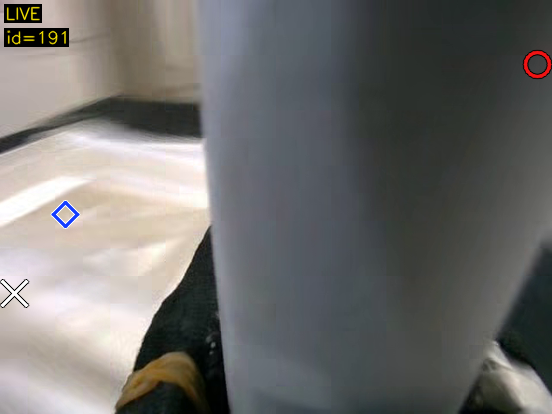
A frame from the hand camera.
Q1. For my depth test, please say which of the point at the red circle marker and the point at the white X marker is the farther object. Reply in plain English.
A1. Looks like the point at the white X marker.

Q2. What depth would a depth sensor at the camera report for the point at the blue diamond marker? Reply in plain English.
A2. I'd say 37.0 centimeters.

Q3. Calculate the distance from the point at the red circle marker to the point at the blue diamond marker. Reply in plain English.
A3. It comes to 41.6 centimeters.

